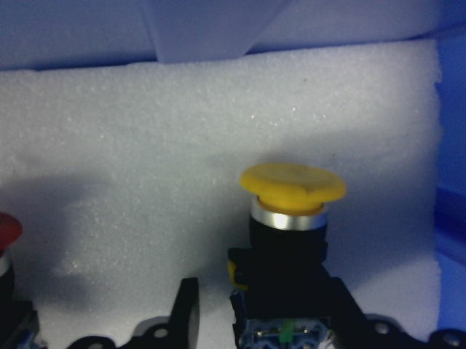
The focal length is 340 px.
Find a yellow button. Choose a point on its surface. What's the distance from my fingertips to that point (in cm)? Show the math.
Where the fingertips would meet: pixel (261, 296), depth: about 16.0 cm
Yellow button: pixel (295, 189), depth: about 11.4 cm
Ahead = object depth - fingertip depth = 11.4 - 16.0 = -4.6 cm
Right of the fingertips: about 0.8 cm
Down from the fingertips: about -5.3 cm
Straight-line distance = sqrt(ahead^2 + right^2 + down^2) = sqrt((-4.6)^2 + 0.8^2 + (-5.3)^2) = 7.1 cm
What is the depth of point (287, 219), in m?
0.116
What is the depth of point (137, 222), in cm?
13.7
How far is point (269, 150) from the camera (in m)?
0.139
